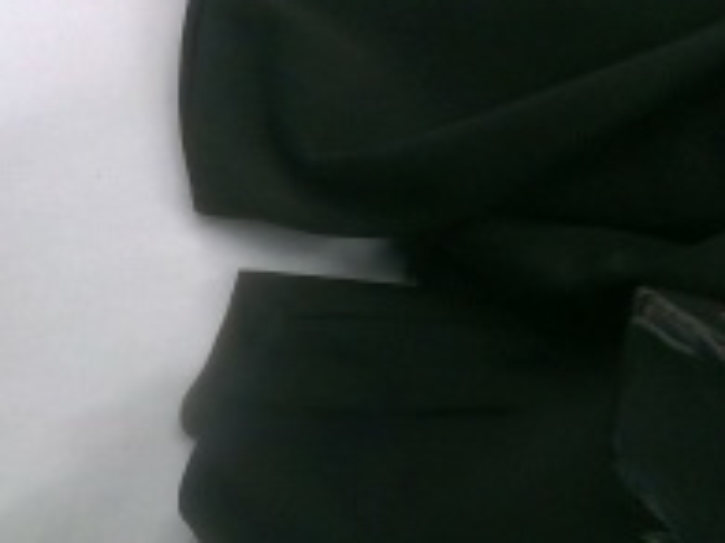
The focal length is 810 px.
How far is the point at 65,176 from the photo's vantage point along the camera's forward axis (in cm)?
16.6

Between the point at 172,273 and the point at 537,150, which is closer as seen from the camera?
the point at 172,273

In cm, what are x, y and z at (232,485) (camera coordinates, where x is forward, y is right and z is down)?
(13.6, -2.2, 3.7)

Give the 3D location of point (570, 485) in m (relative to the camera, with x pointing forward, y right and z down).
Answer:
(0.162, 0.038, 0.040)

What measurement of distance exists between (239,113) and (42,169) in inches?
1.95

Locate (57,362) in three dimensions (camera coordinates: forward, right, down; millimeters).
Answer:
(142, -56, 17)

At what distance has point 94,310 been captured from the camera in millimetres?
150

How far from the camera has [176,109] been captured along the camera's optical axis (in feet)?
0.610

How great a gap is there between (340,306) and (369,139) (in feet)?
0.138

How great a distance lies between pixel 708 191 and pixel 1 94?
0.164 m

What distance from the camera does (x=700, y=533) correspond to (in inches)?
3.55

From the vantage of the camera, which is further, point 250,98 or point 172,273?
point 250,98

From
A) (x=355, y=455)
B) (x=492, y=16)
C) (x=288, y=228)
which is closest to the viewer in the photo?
(x=355, y=455)

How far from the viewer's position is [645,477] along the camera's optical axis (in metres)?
0.099

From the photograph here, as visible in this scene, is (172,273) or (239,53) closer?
(172,273)

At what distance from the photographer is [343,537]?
0.454 feet

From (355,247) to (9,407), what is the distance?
0.083 metres

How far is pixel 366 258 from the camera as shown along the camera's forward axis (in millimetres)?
183

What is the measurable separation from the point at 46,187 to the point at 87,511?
0.233 feet

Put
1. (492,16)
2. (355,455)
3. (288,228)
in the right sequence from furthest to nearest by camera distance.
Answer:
1. (492,16)
2. (288,228)
3. (355,455)

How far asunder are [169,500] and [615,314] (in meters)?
0.101

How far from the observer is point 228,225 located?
0.173m

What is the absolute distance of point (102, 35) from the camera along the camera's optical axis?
19.3cm
